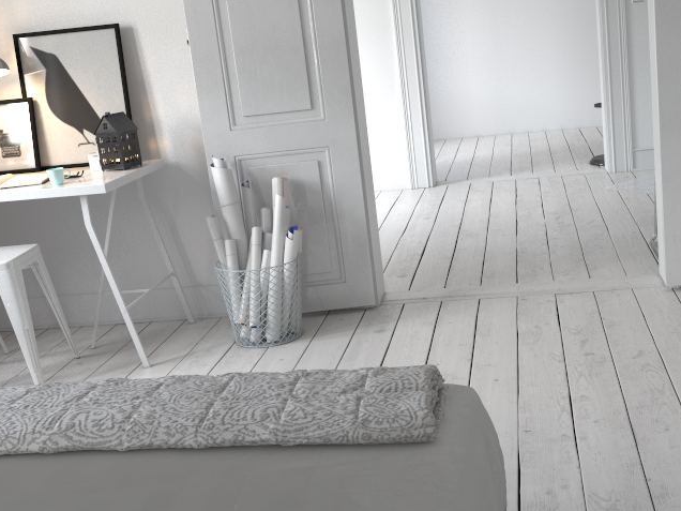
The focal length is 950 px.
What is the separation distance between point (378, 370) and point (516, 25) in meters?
8.20

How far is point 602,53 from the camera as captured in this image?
6.83 metres

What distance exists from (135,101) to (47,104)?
0.39 meters

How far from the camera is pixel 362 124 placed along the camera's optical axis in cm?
432

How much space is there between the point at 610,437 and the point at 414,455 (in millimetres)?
1336

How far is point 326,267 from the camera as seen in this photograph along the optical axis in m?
4.33

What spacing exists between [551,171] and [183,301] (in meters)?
3.82

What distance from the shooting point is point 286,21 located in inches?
160

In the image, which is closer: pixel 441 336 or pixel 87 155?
pixel 441 336

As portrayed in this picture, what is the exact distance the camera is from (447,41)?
9707 mm

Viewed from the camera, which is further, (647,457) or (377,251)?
(377,251)

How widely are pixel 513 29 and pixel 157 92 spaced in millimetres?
6025

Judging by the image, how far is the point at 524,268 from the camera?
4.75 metres

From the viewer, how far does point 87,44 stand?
430 centimetres

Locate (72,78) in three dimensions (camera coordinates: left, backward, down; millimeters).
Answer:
(1195, -4339, -792)

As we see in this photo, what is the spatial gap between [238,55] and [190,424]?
261cm

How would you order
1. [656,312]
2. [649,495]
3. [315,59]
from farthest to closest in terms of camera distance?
[315,59] > [656,312] > [649,495]

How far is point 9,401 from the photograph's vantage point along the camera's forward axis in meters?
2.00

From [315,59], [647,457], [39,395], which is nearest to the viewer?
[39,395]

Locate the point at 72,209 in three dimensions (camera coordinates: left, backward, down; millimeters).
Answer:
(1254, -4568, -218)

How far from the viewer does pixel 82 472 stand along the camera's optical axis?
1735 mm

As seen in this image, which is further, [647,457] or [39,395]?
[647,457]

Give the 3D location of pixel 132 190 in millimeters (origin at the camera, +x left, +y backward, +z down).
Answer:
(962, -4490, -304)
